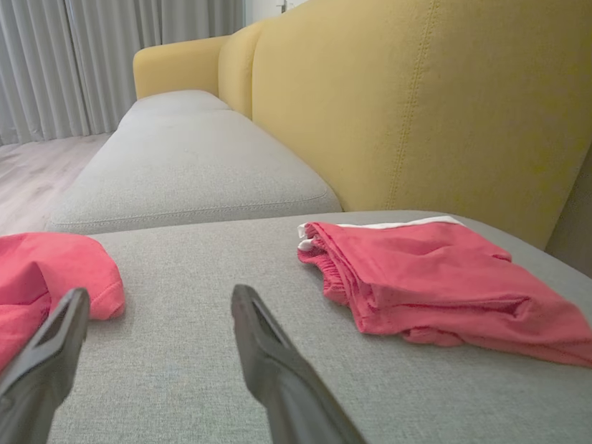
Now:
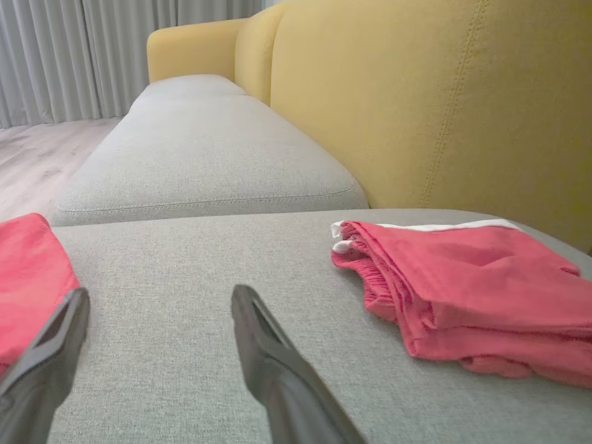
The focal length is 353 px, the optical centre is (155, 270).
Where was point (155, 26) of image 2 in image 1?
[140, 44]
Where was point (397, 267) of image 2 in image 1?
[346, 258]
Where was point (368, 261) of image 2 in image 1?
[326, 255]
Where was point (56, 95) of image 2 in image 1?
[46, 114]
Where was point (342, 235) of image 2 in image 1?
[306, 235]
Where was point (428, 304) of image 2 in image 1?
[369, 287]
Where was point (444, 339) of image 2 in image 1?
[386, 316]
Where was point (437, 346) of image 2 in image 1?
[381, 322]
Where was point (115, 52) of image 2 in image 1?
[103, 71]
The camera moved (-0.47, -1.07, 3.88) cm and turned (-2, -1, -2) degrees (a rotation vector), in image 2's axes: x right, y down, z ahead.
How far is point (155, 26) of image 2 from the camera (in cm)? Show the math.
In image 1: (140, 44)
Lens distortion: small
With the camera's turn undone = (140, 44) rotated by (2, 1, 2) degrees = (154, 26)
Shift in x = 154 - 155 = -1 px, too small to triangulate
Depth ≈ 315.2 cm
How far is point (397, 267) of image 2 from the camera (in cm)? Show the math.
In image 1: (346, 258)
Lens distortion: small
With the camera's turn undone = (346, 258) rotated by (2, 1, 2) degrees = (355, 252)
Shift in x = 355 - 397 = -42 px
Pixels from centre = 355 - 155 = 200 px
Depth = (focal length * move right - pixels from centre * move ahead) / shift = (353 * (-0.47) - 200 * 3.88) / (-42) = (-165.91 - 776) / (-42) = -941.91 / (-42) = 22.4 cm
